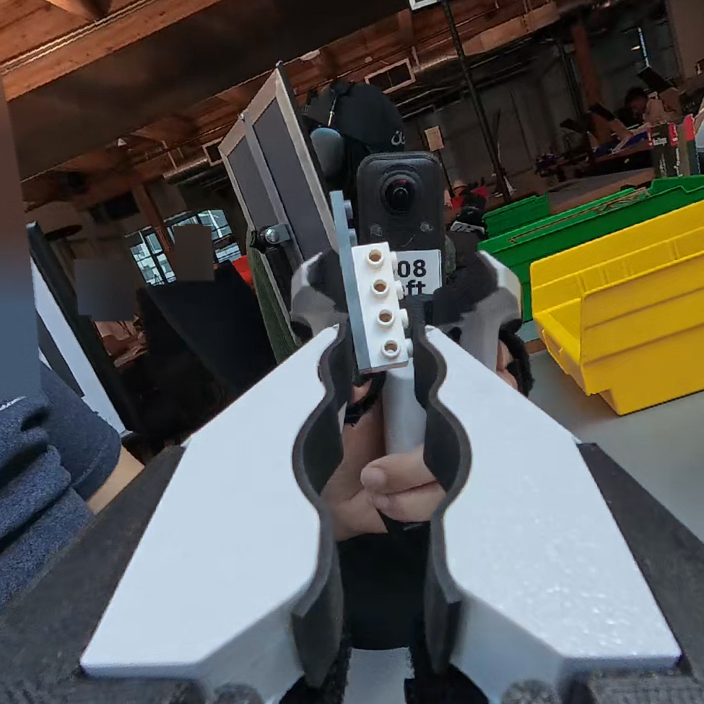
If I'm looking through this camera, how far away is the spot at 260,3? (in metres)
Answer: 4.916
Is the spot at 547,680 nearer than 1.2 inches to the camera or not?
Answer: no
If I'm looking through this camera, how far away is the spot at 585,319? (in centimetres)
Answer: 39.5
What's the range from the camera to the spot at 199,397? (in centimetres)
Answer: 284.2
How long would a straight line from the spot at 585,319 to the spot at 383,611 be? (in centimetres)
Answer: 23.8
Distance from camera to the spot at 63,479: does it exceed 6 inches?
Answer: yes
